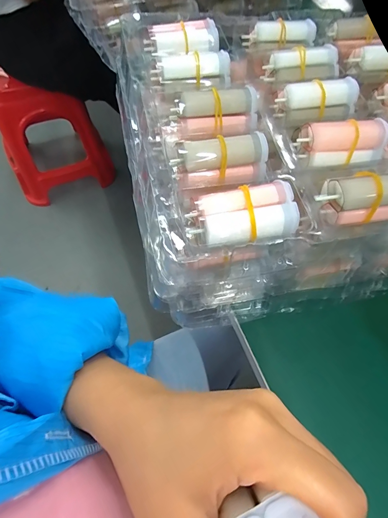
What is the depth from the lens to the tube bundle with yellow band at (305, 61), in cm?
27.9
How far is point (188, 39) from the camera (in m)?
0.275
